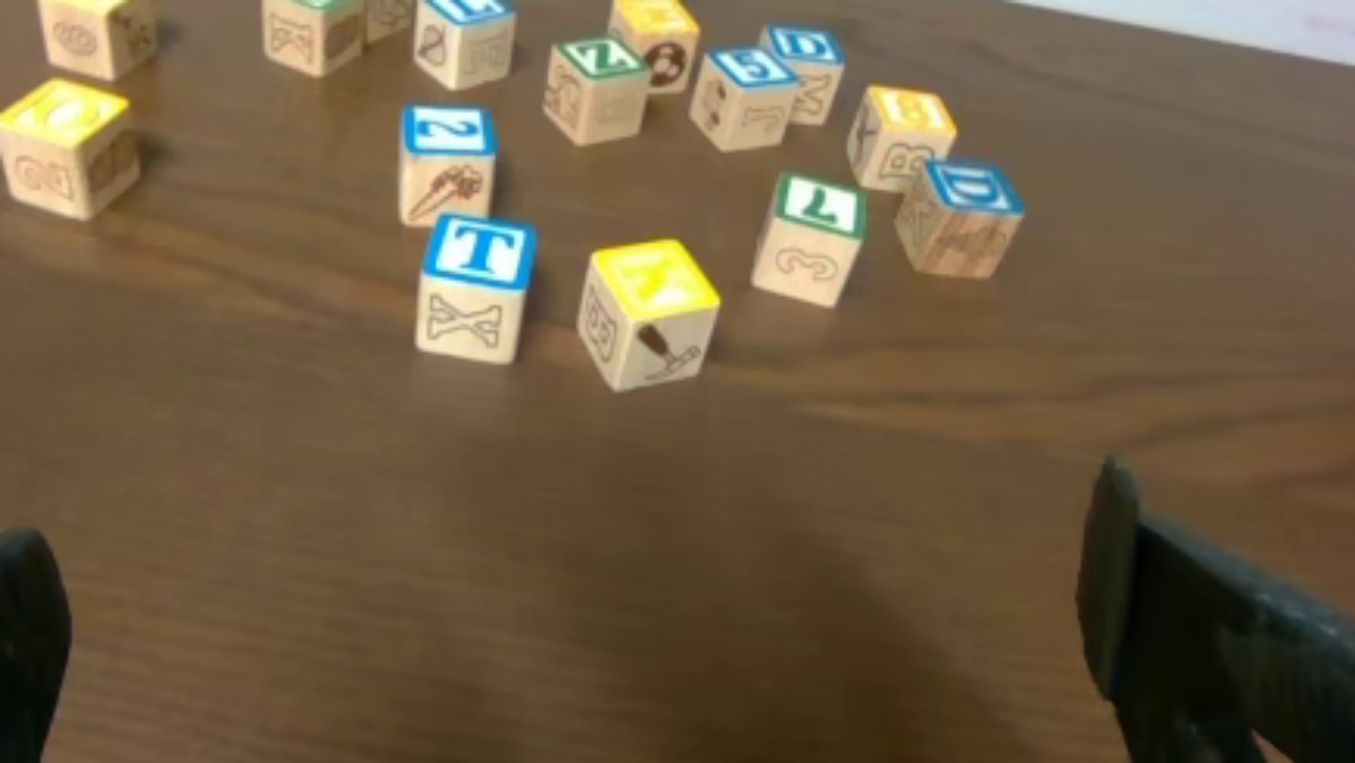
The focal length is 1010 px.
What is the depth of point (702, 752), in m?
0.218
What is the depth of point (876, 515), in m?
0.274
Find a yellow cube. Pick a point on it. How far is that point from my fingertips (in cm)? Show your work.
Where the fingertips would meet: pixel (561, 621), depth ≈ 9.5 cm
Yellow cube: pixel (646, 300), depth ≈ 28.4 cm
Forward = object depth - fingertip depth = 28.4 - 9.5 = 18.9 cm
Right of the fingertips ≈ 2.3 cm
Down from the fingertips ≈ -2.1 cm
Distance = √(forward² + right² + down²) = √(18.9² + 2.3² + (-2.1)²) = 19.2 cm
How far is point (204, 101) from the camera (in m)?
0.382
